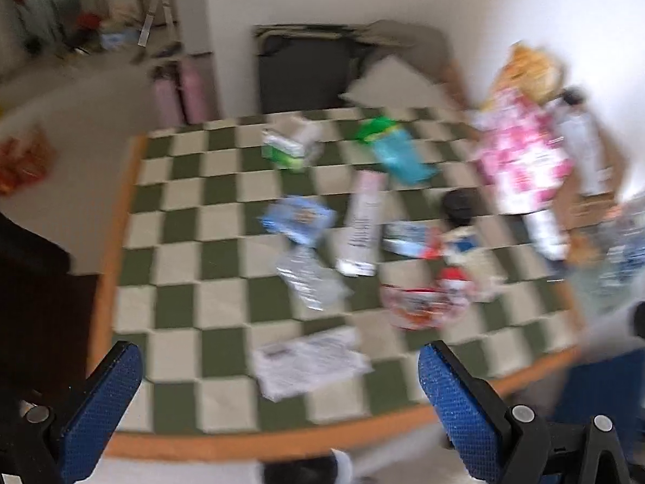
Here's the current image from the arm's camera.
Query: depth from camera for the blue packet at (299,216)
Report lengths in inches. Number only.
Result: 22.2
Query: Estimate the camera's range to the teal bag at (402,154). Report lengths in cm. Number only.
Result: 64.2
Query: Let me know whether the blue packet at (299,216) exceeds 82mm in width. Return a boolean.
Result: true
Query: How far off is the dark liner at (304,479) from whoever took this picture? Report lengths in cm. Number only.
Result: 84.1
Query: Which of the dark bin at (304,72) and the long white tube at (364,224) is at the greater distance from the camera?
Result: dark bin
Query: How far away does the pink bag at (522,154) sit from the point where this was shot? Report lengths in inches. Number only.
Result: 20.3
